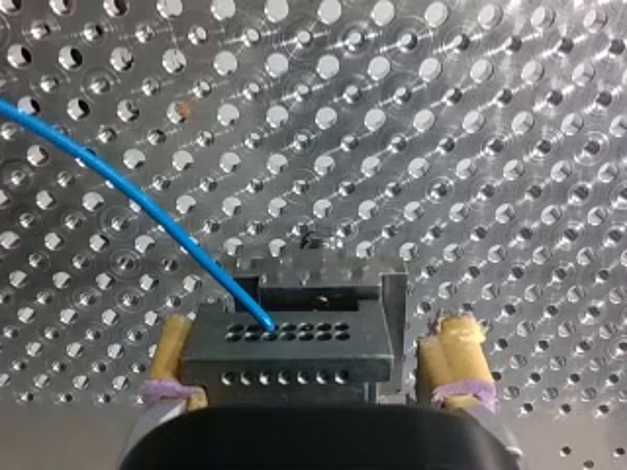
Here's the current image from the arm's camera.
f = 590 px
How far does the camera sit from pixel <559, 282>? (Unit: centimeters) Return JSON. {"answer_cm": 28.1}
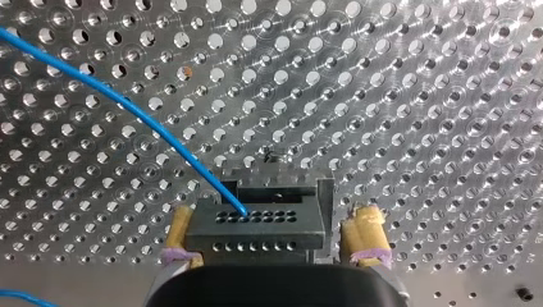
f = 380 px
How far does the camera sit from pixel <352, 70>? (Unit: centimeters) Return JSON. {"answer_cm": 24.6}
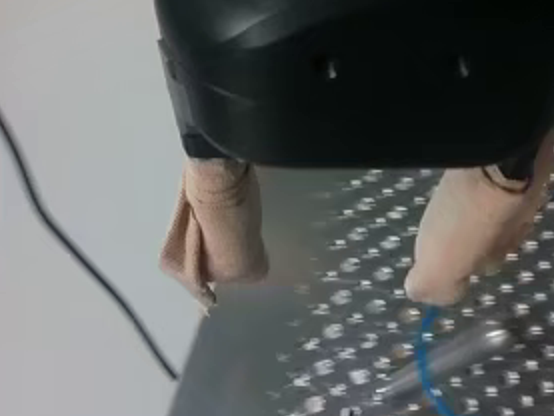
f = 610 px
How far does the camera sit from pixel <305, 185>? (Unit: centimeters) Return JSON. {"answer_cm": 36.9}
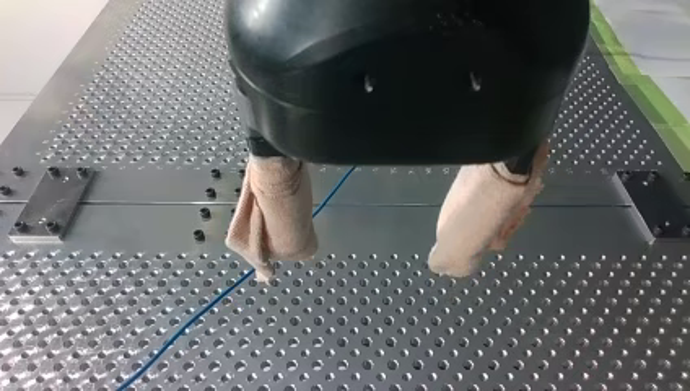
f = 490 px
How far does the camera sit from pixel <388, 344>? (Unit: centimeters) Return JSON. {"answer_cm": 41.4}
